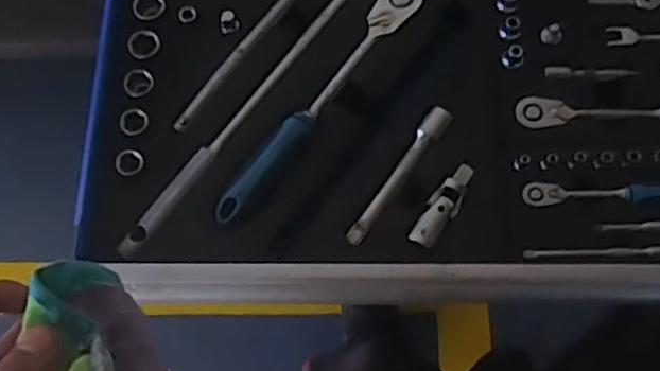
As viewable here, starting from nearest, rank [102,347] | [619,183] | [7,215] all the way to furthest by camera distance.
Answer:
1. [102,347]
2. [619,183]
3. [7,215]

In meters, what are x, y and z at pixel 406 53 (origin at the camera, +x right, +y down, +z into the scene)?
(0.061, -0.104, 0.529)

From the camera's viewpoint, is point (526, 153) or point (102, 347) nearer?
point (102, 347)

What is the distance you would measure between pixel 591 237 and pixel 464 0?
21.3cm

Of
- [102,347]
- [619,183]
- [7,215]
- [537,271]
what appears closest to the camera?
[102,347]

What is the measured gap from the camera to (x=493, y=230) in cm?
46.6

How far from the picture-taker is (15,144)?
1573mm

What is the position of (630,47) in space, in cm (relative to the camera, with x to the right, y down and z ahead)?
(23.8, -10.9, 52.7)

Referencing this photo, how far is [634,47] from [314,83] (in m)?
0.254

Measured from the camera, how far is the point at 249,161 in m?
0.505

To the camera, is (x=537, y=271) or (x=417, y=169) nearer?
(x=537, y=271)

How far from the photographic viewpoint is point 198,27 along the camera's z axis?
0.515 m

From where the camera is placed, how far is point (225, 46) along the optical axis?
0.517 meters

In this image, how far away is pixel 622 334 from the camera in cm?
40.3

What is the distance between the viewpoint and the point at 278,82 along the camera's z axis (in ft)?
1.713

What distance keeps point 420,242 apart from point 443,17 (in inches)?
7.43

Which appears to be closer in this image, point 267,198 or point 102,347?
point 102,347

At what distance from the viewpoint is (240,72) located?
20.33 inches

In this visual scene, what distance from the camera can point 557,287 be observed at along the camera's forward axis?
42.1 centimetres

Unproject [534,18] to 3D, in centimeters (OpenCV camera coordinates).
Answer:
(15.9, -13.0, 52.1)

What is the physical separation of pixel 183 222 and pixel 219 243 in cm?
3.0

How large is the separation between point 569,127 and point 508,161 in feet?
0.181
